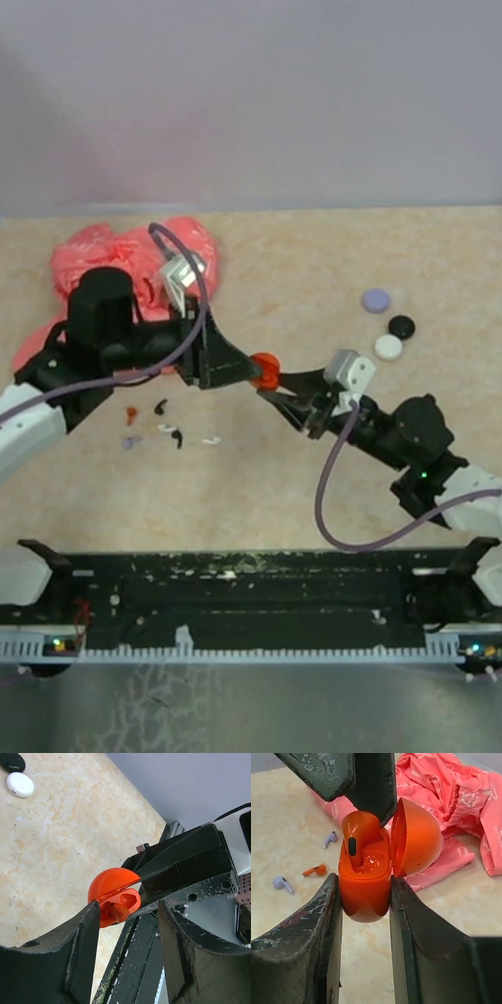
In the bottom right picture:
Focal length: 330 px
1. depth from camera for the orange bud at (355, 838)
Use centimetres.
12.2
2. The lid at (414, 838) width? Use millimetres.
20
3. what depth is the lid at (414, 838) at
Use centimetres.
11.8
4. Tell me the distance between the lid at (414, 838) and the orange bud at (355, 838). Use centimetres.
2.2
